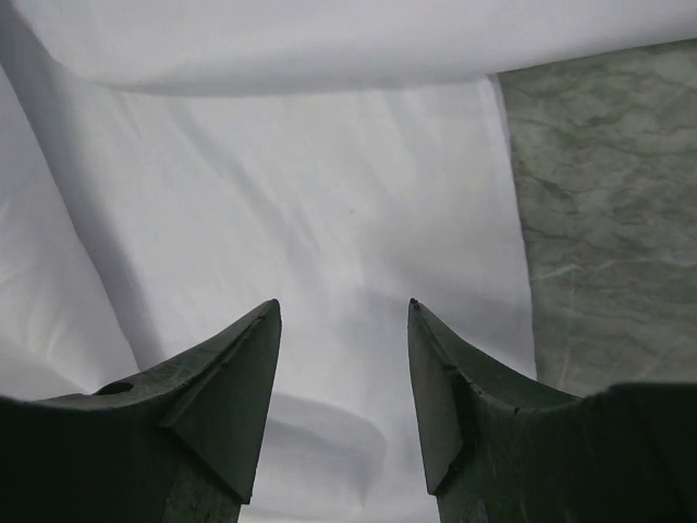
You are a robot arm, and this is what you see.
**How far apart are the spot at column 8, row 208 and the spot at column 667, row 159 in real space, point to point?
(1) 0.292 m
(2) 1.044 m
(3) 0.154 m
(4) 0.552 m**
1

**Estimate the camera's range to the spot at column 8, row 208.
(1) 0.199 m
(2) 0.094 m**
1

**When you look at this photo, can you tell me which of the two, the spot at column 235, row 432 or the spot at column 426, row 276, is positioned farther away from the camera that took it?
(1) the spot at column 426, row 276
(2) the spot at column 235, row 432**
1

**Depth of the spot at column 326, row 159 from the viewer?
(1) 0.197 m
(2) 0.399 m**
1

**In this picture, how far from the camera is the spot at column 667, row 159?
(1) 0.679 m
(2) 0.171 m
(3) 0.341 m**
2

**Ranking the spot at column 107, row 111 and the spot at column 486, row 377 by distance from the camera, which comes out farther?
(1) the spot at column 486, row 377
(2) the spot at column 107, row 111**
2

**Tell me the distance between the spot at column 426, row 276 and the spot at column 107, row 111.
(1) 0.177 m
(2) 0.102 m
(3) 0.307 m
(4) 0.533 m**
1

